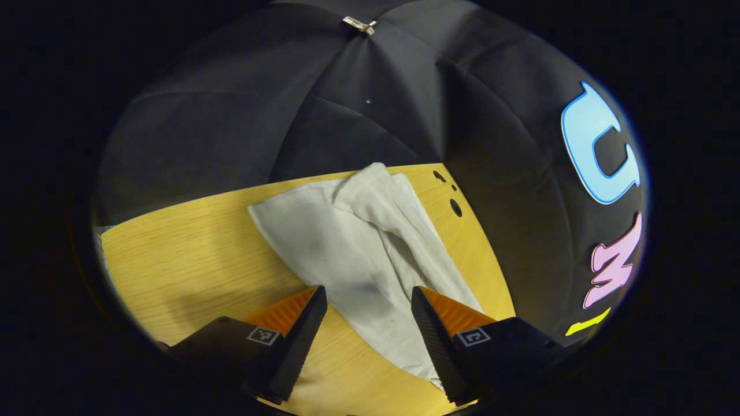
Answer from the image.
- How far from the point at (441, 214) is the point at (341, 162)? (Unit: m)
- Best guess: 0.393 meters.
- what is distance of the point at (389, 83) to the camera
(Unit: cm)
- It's 39.7 centimeters away.
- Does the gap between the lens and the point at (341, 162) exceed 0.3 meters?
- yes
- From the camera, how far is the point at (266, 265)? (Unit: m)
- 0.118 meters or so.
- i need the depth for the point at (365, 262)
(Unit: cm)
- The depth is 17.0 centimeters.
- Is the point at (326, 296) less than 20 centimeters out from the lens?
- yes
